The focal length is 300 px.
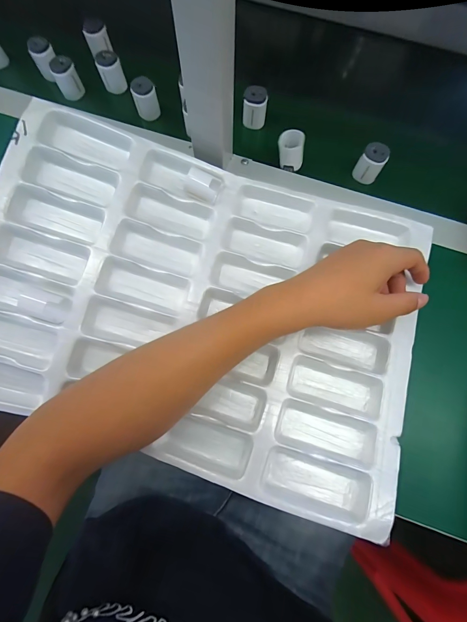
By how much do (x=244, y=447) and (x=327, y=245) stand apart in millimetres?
230

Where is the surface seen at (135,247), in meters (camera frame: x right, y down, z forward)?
(-0.108, -0.070, 0.331)

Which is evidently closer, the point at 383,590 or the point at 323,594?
the point at 323,594

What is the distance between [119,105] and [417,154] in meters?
0.818

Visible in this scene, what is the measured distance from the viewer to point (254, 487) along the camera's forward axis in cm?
26.6

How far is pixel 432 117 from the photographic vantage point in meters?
0.786

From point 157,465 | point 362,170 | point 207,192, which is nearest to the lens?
point 207,192

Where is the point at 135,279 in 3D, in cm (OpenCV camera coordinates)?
(-10.6, -3.4, 32.4)

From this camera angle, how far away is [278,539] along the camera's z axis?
382mm

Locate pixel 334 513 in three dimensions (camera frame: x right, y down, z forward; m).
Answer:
(0.089, 0.178, 0.262)

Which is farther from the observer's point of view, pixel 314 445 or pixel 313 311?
pixel 314 445

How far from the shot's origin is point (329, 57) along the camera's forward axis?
80.7 centimetres

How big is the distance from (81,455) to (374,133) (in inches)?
41.42

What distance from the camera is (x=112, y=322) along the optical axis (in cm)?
31.9

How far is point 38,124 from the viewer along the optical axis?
1.011 ft

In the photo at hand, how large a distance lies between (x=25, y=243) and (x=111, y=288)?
108mm

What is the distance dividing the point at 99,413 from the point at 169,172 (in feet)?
0.885

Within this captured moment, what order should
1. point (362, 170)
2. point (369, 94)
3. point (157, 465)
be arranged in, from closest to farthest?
1. point (362, 170)
2. point (157, 465)
3. point (369, 94)

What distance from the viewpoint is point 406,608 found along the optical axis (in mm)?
703

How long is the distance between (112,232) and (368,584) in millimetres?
1032

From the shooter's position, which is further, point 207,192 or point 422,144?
point 422,144

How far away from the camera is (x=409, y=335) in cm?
30.7

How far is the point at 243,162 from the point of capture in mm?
377
